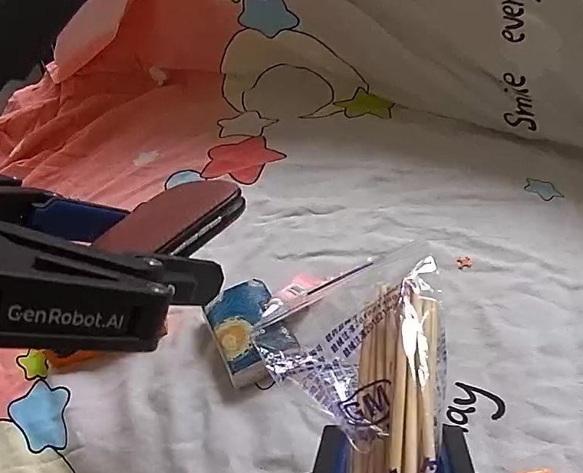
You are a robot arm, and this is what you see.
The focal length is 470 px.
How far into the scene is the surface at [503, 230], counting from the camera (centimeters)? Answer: Approximately 34.6 centimetres
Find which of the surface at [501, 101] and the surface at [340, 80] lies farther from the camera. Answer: The surface at [340, 80]
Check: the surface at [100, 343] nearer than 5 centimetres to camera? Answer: Nope
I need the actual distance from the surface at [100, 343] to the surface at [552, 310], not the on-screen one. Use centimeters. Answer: Approximately 28.5 centimetres
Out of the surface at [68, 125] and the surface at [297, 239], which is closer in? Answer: The surface at [297, 239]
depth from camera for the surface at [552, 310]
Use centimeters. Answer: Approximately 28.5 centimetres
